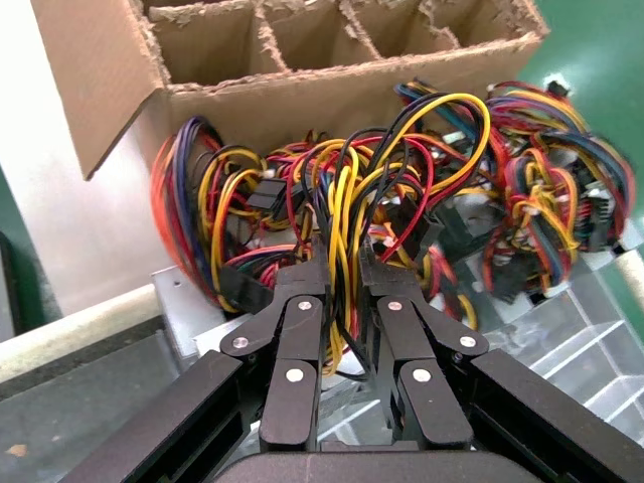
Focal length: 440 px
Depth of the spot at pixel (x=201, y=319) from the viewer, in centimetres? About 30.3 centimetres from the camera.
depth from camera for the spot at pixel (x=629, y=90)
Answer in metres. The depth is 1.867 metres.
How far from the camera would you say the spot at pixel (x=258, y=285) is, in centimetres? 28.1 centimetres or so.
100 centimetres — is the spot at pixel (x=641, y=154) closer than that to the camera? No.
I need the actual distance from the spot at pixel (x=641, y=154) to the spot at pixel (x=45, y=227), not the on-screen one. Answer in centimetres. Around 208.0 centimetres, point to point.
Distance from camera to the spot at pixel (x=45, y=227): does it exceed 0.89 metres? No.
